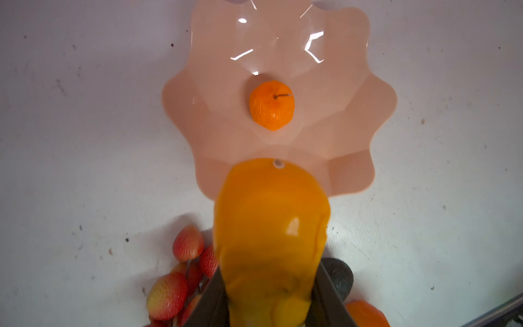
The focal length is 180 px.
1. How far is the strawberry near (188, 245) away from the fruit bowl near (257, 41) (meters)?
0.25 m
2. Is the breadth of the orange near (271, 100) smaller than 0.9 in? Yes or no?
No
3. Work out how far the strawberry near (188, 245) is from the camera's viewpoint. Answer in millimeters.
214 mm
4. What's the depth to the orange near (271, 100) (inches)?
9 in
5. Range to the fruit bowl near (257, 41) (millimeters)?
233 mm
